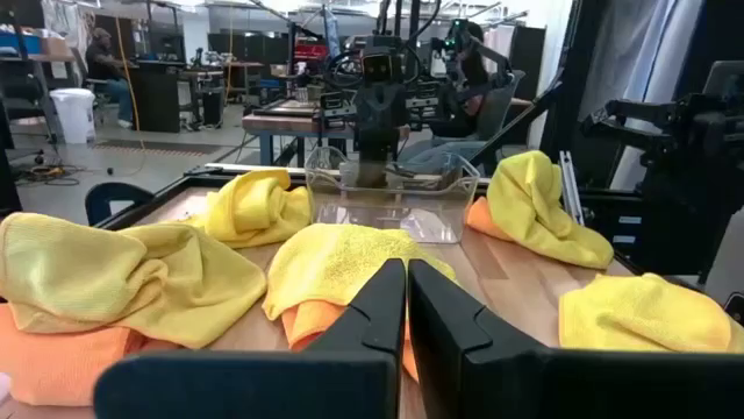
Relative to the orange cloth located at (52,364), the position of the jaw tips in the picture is higher.
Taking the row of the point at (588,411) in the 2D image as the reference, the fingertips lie above it.
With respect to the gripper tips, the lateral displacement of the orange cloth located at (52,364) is 9.3 inches left.
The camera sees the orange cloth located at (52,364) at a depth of 10.3 inches.
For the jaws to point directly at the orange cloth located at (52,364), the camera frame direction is down.
